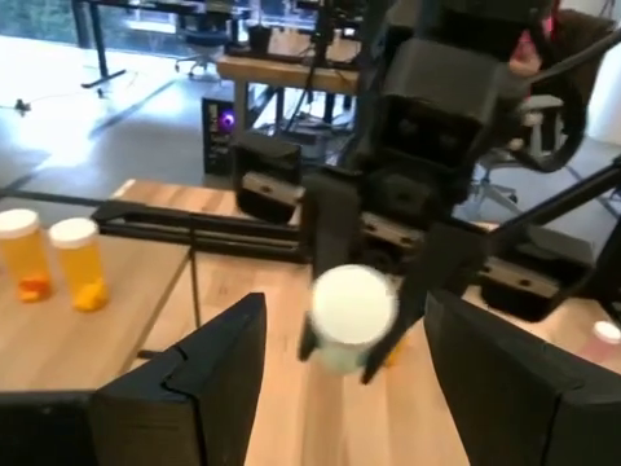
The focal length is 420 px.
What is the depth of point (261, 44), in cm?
188.6
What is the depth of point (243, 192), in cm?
24.4
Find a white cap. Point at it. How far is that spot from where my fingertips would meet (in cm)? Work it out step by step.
Where the fingertips would meet: at (345, 310), depth ≈ 11.0 cm
White cap: at (74, 232), depth ≈ 25.8 cm
Forward = object depth − fingertip depth = 25.8 − 11.0 = 14.8 cm
Right of the fingertips ≈ -15.4 cm
Down from the fingertips ≈ -2.2 cm
Total distance = √(forward² + right² + down²) = √(14.8² + (-15.4)² + (-2.2)²) = 21.5 cm
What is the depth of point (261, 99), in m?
2.61
